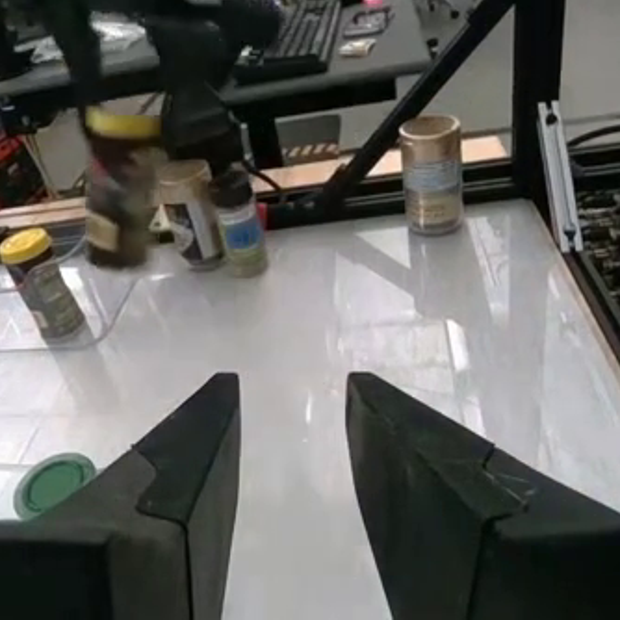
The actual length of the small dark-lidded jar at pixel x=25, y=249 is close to 11.6 centimetres.
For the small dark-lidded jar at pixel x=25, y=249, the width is 4.3 centimetres.
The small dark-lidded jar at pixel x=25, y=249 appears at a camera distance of 57.3 centimetres.
